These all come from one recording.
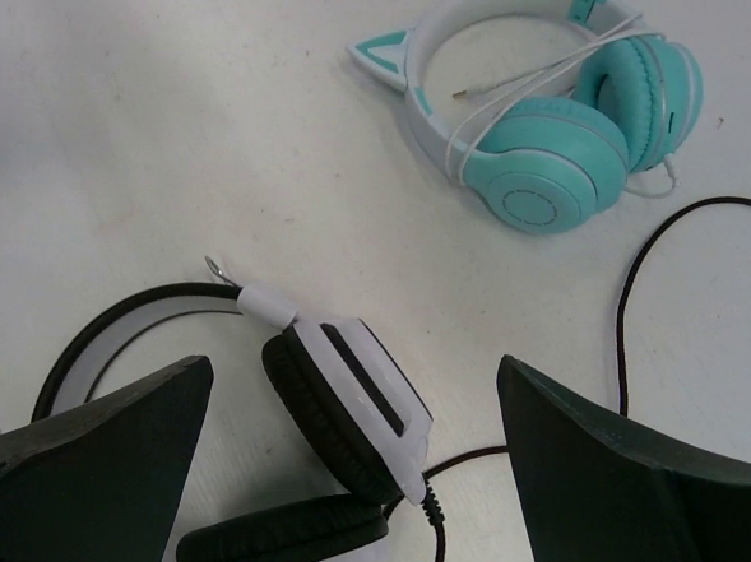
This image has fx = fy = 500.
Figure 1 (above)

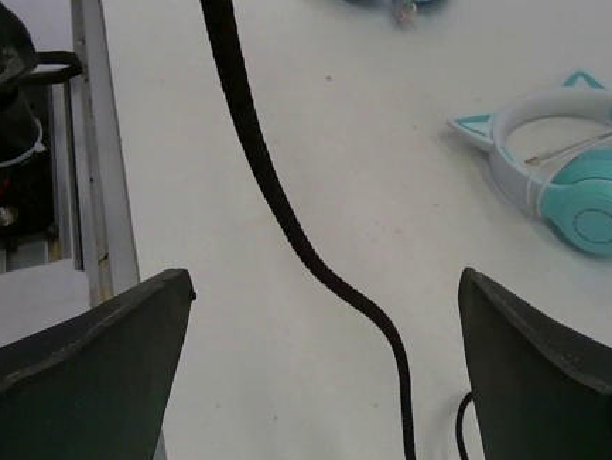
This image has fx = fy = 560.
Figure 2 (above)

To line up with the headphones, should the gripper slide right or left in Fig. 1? right
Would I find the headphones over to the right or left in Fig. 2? right
